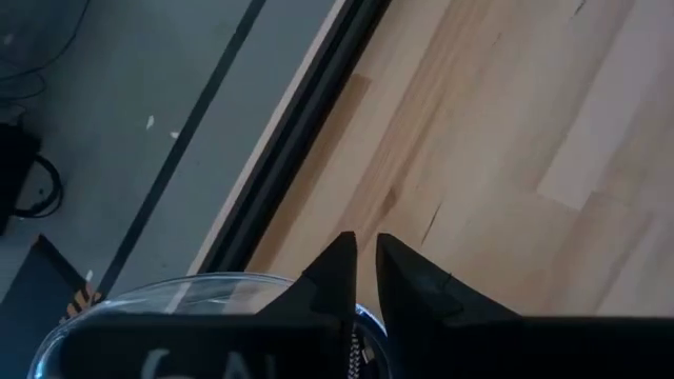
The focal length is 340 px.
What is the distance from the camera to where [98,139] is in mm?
1616

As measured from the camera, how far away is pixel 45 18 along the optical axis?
1993 millimetres

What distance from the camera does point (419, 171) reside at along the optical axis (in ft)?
0.67

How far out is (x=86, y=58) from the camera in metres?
1.77

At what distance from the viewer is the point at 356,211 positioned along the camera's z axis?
0.21 meters

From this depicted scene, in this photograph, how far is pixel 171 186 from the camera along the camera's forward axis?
1.40 metres

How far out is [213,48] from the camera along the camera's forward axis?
1.47 meters

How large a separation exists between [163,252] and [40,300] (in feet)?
2.41

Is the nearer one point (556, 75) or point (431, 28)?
point (556, 75)

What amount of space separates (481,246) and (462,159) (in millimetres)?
50

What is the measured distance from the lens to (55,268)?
154.2cm

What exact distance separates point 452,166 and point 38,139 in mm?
2292

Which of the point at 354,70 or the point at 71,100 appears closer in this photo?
the point at 354,70

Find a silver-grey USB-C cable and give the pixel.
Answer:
(351, 353)

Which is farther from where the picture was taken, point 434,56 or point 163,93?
point 163,93

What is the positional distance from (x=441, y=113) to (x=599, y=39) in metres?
0.09

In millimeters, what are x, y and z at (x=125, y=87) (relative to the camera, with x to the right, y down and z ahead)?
(-1022, -503, 1615)

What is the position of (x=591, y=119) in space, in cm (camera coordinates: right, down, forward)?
(13.2, -3.9, 17.7)
